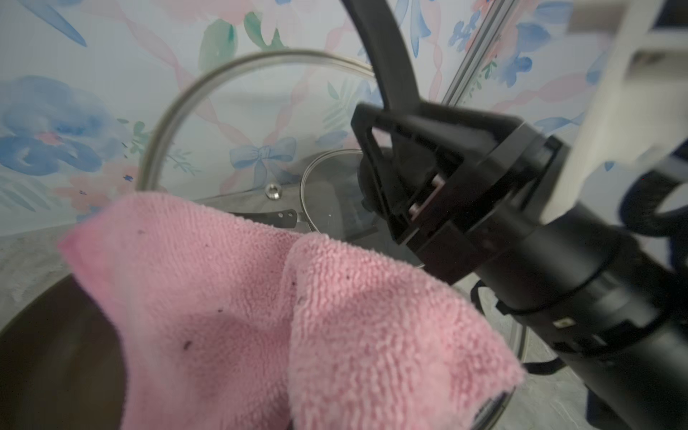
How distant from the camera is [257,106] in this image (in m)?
0.45

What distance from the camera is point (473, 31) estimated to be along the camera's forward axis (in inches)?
22.39

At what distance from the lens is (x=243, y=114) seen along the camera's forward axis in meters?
0.45

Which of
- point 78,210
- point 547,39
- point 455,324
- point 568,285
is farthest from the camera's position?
point 547,39

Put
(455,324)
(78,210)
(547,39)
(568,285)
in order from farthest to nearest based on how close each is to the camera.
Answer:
1. (547,39)
2. (78,210)
3. (568,285)
4. (455,324)

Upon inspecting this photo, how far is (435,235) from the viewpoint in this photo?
0.11 m

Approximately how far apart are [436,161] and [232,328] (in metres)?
0.11

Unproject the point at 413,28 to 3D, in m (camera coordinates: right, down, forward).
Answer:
(0.154, -0.368, 0.494)

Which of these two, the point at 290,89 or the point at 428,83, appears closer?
the point at 290,89

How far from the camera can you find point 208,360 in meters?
0.09

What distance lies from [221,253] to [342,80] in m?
0.49

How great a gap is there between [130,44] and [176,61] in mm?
50

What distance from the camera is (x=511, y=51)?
1.823 feet

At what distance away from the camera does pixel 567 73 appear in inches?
19.07

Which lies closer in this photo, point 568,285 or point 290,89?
point 568,285

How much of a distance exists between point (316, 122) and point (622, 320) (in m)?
0.53

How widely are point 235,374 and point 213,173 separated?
49.1 cm

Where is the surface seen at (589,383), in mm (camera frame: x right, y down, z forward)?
(111, 68, 106)

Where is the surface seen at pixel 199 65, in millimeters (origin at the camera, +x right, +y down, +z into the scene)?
(-212, -219, 365)

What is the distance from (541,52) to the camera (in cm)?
51.1

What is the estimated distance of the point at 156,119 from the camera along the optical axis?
0.39m

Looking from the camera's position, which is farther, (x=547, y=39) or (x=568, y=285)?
(x=547, y=39)

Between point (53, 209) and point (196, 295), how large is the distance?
0.52m
